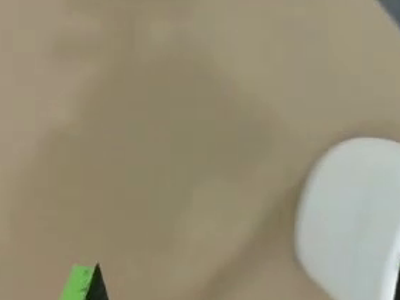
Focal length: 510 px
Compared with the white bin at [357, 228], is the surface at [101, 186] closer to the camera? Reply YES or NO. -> NO
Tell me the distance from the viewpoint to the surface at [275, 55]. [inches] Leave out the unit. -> 14.7
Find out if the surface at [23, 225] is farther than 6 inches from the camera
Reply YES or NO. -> YES
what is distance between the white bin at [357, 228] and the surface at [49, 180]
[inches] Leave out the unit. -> 8.3
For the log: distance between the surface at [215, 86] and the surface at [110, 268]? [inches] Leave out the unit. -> 6.1
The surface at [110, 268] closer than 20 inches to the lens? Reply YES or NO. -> YES
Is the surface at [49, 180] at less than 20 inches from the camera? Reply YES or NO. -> YES
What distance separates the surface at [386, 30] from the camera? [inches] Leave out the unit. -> 15.3
